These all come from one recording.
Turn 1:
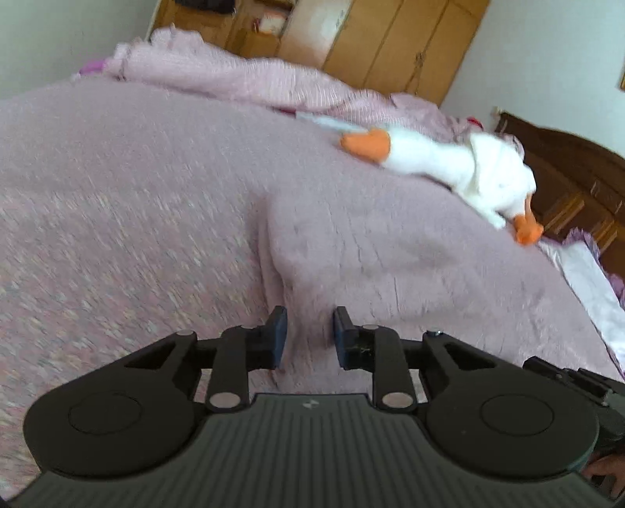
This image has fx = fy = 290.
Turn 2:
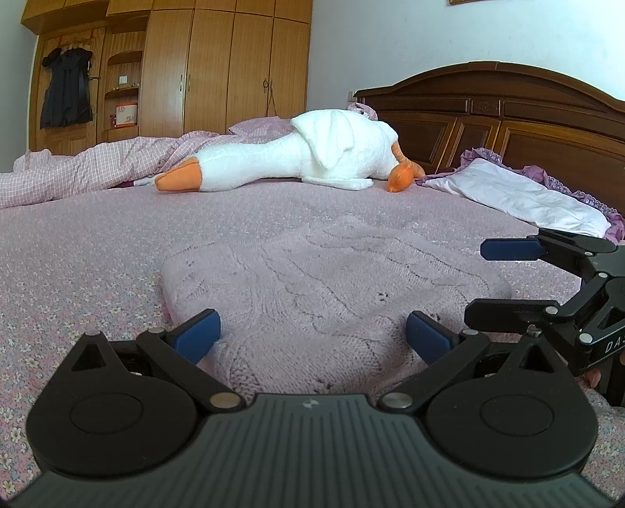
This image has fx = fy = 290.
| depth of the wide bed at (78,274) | 0.258 m |
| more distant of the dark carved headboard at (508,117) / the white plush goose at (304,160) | the dark carved headboard |
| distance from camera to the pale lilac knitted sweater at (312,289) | 0.183 m |
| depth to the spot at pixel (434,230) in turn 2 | 0.502 m |
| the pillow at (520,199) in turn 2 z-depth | 0.733 m |
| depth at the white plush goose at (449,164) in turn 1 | 0.785 m |
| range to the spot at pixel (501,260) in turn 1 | 0.559 m |
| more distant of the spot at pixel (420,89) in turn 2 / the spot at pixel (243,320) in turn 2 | the spot at pixel (420,89) in turn 2 |
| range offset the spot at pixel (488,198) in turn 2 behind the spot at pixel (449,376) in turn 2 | 0.727 m |
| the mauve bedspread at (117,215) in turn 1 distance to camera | 0.230 m |
